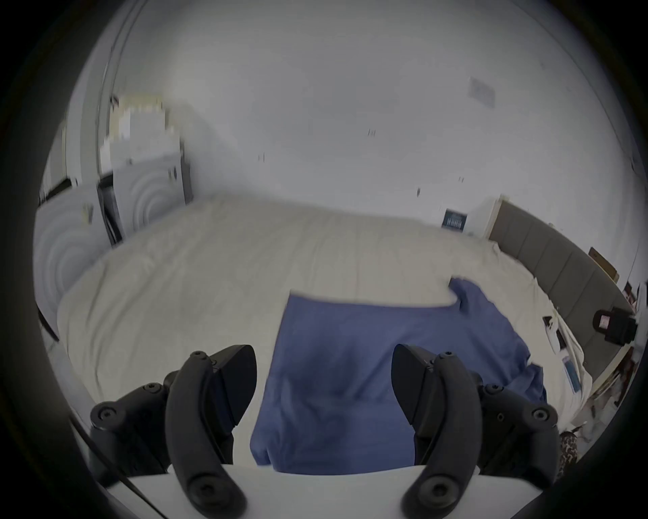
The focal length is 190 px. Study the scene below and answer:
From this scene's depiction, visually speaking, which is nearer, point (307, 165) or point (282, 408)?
point (282, 408)

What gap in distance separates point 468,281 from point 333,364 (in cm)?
50.2

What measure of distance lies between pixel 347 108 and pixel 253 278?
999mm

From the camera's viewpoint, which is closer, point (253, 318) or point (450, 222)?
point (253, 318)

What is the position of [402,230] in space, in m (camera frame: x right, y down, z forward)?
(0.383, -0.145, 0.887)

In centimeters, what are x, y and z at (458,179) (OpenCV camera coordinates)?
(82.7, -49.7, 92.1)

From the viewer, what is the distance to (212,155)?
104.6 centimetres

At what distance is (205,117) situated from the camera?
89.6 cm

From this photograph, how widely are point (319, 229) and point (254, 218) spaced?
0.310 m

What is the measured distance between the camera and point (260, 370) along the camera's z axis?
28.2cm

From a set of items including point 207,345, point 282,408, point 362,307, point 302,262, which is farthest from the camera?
point 302,262

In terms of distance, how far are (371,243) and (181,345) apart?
2.213 feet

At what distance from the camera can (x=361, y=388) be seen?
0.274m

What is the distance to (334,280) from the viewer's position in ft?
1.660

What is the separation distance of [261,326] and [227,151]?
1197 mm

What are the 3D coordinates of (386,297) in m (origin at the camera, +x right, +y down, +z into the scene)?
(0.161, 0.096, 0.469)

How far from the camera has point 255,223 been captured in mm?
771

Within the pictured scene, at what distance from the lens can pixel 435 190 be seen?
991mm

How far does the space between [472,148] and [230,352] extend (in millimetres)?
1389

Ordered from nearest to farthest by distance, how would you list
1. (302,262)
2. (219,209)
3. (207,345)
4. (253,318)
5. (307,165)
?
(207,345), (253,318), (302,262), (219,209), (307,165)

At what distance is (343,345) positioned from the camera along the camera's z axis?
0.345 metres

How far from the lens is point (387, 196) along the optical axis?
1.059 meters

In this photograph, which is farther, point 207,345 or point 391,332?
point 391,332
